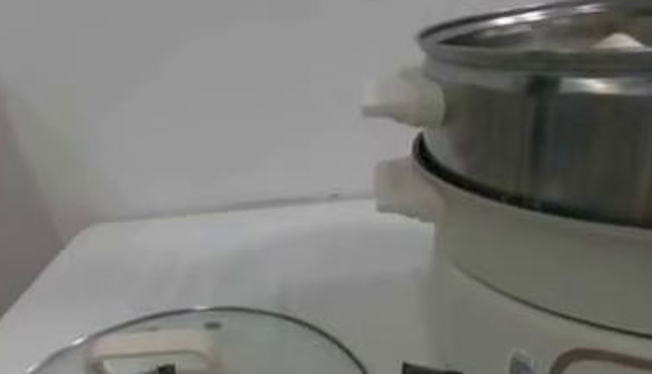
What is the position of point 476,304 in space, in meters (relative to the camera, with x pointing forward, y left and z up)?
(0.334, -0.086, -0.068)

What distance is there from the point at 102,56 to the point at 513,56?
0.533m

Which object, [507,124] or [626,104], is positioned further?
[507,124]

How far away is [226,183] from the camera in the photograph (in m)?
0.716

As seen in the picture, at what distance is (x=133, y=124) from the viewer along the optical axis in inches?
27.03

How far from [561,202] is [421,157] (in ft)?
0.367

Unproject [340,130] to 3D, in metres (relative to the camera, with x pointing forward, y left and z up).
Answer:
(0.701, -0.015, 0.067)

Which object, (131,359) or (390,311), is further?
(390,311)

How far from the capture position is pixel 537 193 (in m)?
0.277

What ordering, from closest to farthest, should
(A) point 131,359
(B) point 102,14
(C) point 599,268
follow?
(C) point 599,268, (A) point 131,359, (B) point 102,14

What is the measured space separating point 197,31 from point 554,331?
51.4cm

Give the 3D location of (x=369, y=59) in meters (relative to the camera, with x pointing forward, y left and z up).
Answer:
(0.676, -0.048, 0.144)

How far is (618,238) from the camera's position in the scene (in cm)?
25.9

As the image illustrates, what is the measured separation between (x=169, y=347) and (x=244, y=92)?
412 mm

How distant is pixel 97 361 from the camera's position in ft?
1.063

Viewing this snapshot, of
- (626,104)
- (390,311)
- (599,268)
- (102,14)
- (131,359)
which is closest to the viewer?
(626,104)

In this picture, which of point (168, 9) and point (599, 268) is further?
point (168, 9)

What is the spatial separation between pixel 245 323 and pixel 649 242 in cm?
30.3

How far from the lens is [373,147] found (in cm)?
70.9

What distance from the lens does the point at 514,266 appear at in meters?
0.304

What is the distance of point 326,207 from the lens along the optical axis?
27.71 inches

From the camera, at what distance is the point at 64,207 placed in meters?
0.715

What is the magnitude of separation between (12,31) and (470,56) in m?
0.577
